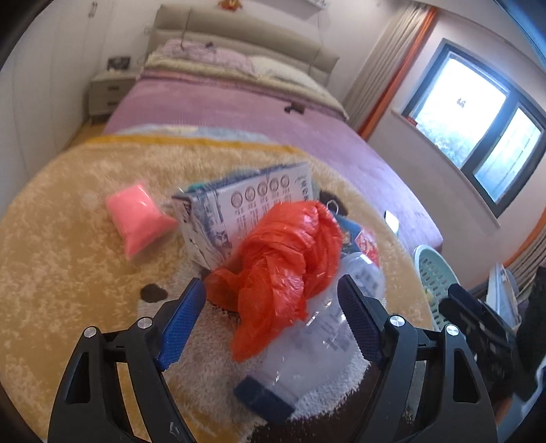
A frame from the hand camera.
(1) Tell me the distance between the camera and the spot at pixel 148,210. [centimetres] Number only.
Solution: 14.8
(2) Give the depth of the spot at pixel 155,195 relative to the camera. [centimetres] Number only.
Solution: 18.3
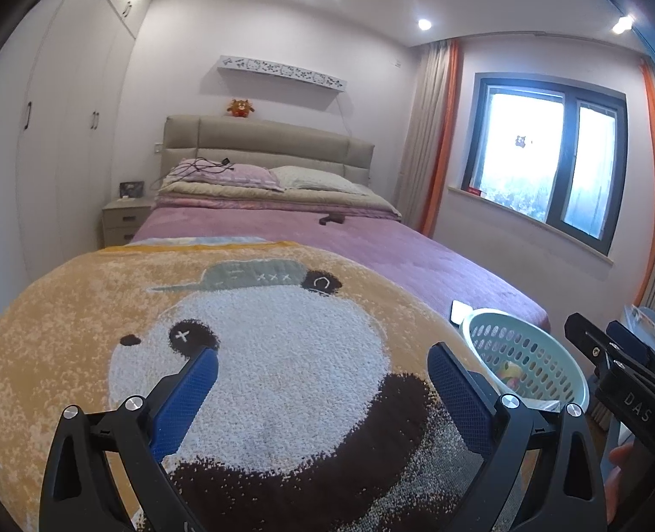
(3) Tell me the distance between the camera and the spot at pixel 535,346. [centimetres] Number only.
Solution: 37.4
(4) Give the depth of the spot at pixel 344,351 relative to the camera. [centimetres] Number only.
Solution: 23.6
